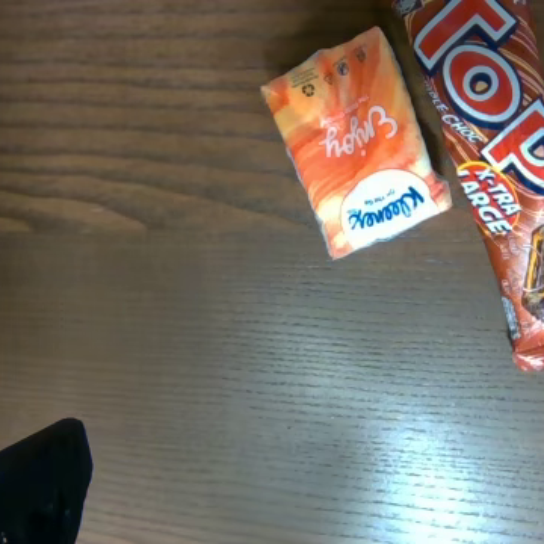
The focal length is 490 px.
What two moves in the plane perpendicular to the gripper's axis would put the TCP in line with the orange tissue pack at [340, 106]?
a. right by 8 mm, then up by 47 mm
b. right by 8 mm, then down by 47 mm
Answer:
a
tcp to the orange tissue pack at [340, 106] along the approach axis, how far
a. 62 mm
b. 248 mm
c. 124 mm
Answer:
c
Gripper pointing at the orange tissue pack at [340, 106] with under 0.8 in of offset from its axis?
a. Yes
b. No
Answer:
b
